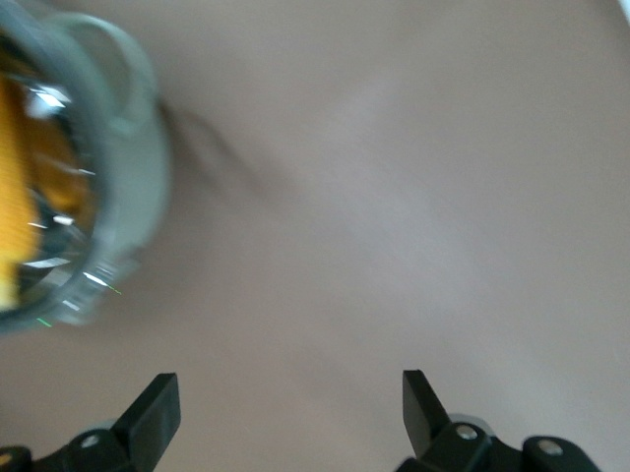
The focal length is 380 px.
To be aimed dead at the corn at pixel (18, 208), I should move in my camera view up.
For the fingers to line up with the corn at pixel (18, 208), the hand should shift 7.1 inches to the left.
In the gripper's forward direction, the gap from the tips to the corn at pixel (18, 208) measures 3.5 inches.
